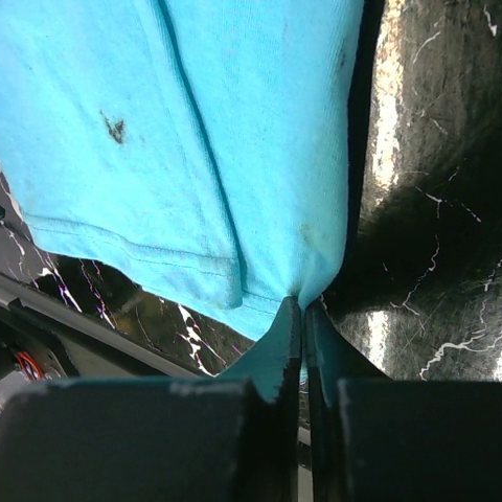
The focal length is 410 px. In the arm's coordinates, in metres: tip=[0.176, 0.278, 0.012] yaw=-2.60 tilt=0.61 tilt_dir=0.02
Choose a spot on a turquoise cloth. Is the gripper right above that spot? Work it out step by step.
Turquoise cloth: at (166, 135)
Going straight down, the gripper lands at: (306, 307)
Gap right in the image ≈ -0.048 m
Gap up in the image ≈ 0.057 m
Image right, in the arm's axes = (cos(yaw), sin(yaw)) = (cos(-2.60), sin(-2.60)) = (-0.857, -0.516)
Image up, in the arm's axes = (-sin(yaw), cos(yaw)) = (0.516, -0.857)
Move = gap right · image right + gap up · image up = -0.048 · (-0.857, -0.516) + 0.057 · (0.516, -0.857) = (0.071, -0.024) m
New position = tip + move = (0.176, 0.278) + (0.071, -0.024) = (0.247, 0.254) m
Distance to move = √(0.071² + (-0.024)²) = 0.075 m
Lined up (within 0.02 m)? 0.075 ≥ 0.02, so no
